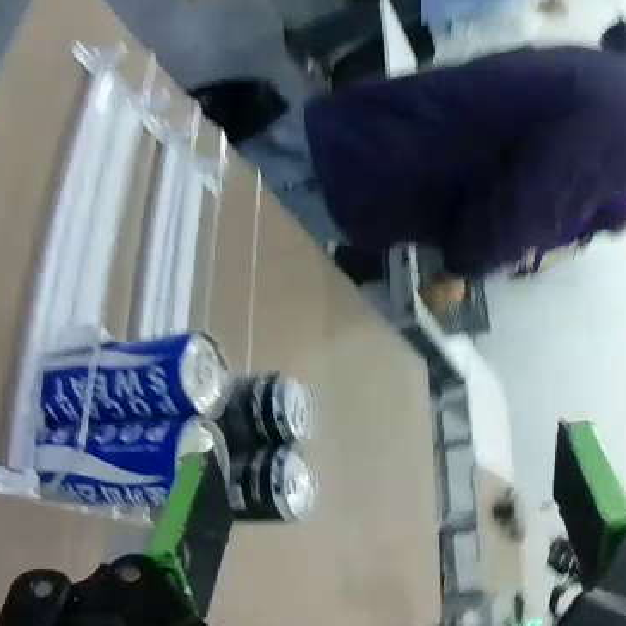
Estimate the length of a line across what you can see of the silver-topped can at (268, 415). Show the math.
Actual size ≈ 5.1 cm
Edge pixels: (263, 376), (272, 444)
Size in the image = √((272 - 263)² + (444 - 376)²) = 69 px
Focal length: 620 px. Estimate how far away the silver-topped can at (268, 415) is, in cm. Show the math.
Distance from the camera = focal length · actual size / size in the image = 620 · 5.1 / 69 = 45.8 cm
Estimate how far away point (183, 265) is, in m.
0.59
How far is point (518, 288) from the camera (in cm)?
522.6
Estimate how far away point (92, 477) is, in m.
0.34
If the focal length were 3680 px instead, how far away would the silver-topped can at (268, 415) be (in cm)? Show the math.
Distance from the camera = focal length · actual size / size in the image = 3680 · 5.1 / 69 = 272.0 cm
